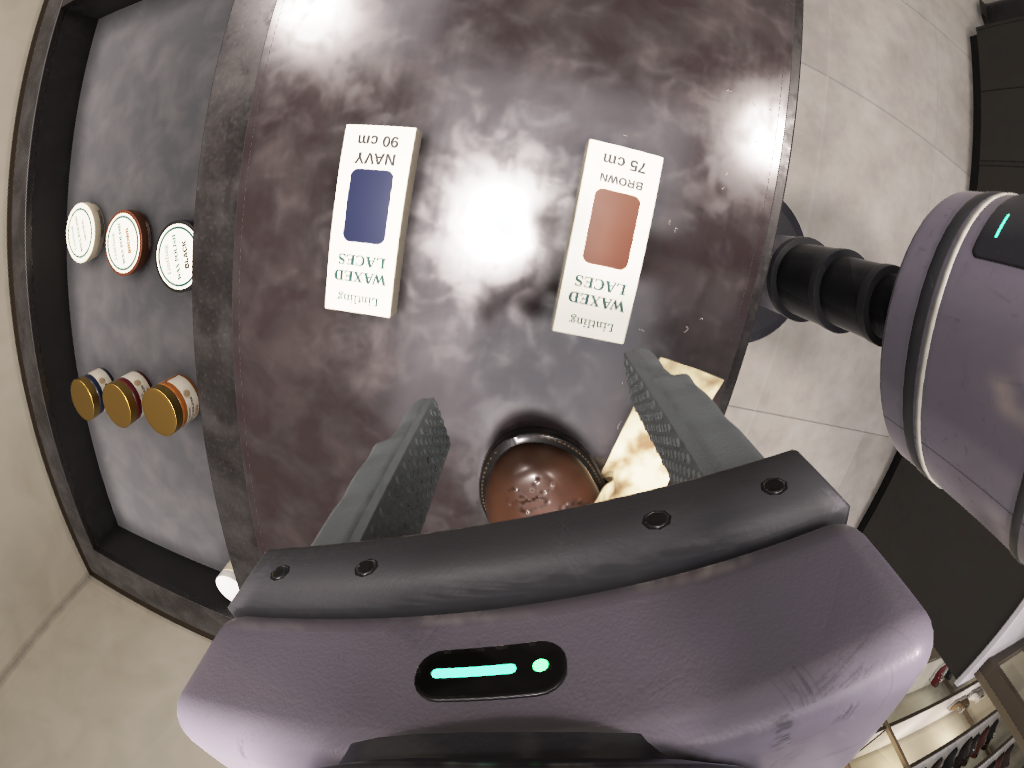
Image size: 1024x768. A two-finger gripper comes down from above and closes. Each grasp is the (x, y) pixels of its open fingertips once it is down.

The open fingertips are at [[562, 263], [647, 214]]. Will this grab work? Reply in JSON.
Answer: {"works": false, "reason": "too_narrow"}

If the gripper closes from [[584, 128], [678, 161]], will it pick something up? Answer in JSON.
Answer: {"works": false, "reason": "slips"}

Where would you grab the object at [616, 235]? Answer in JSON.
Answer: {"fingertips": [[552, 231], [654, 253]]}

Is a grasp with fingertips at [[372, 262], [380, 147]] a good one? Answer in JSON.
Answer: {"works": false, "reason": "too_narrow"}

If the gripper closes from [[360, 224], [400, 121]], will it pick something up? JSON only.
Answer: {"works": false, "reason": "finger_hits_object"}

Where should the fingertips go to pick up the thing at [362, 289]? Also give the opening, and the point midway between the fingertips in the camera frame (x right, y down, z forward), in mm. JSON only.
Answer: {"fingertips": [[327, 215], [423, 225]], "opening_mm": 72, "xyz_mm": [-96, -114, 280]}

